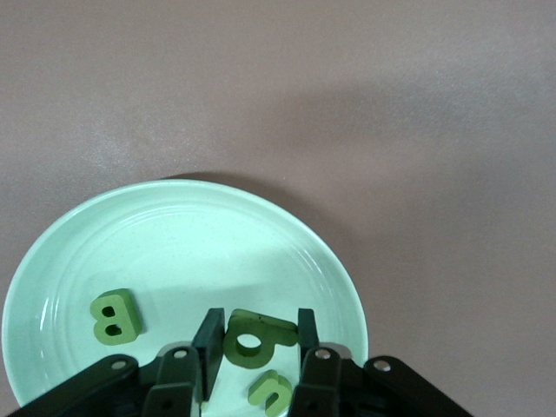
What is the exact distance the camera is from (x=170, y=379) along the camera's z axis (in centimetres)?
10.1

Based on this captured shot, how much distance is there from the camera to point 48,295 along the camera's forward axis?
19.1cm

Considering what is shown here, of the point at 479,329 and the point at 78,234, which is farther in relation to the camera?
the point at 479,329

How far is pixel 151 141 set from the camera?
0.187 m

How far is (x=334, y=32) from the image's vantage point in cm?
17.8

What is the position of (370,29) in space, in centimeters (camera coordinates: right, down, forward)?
(4.8, -9.7, 17.8)

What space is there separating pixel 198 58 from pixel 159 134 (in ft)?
0.151

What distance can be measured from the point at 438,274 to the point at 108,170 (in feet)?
0.677

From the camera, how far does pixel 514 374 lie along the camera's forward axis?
226mm

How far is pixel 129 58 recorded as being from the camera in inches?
7.02

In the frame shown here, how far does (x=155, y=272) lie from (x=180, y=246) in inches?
0.91

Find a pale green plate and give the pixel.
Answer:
(187, 261)

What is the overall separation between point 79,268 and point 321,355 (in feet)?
0.504

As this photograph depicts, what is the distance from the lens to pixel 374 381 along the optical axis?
10.3 cm

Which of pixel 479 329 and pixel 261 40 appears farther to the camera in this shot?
pixel 479 329

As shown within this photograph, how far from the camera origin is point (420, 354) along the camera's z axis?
0.724 feet

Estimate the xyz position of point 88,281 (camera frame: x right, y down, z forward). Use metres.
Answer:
(-0.114, 0.041, 0.198)

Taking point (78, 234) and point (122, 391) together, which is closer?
point (122, 391)
